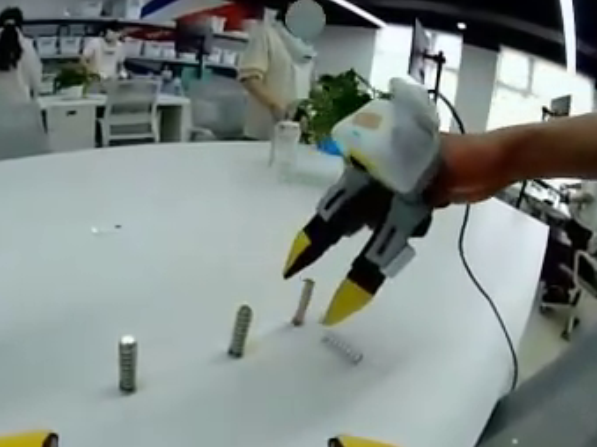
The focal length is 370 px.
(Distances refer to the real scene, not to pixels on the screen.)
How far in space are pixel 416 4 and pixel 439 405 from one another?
19.871 ft

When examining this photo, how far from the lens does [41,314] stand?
0.327 meters

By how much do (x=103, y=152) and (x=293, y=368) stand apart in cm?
95.4

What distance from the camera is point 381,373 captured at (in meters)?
0.383

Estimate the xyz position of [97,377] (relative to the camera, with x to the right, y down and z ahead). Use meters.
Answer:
(-0.176, 0.138, 0.277)

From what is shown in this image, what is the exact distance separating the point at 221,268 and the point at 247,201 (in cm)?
31.1

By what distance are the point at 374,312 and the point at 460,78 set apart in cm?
604.3

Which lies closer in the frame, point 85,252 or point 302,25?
point 85,252

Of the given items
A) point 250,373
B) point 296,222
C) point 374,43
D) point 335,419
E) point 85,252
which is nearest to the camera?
point 335,419

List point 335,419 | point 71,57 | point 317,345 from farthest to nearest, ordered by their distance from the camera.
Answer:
point 71,57
point 317,345
point 335,419

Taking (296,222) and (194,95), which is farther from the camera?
(194,95)

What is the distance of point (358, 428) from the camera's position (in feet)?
0.996

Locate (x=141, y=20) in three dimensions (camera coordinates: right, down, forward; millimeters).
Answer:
(-2161, -3239, 4778)

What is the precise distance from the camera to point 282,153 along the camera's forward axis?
1.143 m

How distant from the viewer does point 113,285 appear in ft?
1.349

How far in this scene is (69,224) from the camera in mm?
538

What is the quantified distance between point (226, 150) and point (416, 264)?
0.835 m

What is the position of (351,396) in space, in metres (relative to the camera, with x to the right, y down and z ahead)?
(0.060, 0.167, 0.339)

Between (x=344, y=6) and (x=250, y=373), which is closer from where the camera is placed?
(x=250, y=373)

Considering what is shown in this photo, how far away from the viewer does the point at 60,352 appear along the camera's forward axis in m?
0.287

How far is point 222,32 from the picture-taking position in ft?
17.499

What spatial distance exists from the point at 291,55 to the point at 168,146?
864 millimetres

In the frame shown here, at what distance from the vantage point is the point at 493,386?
401mm
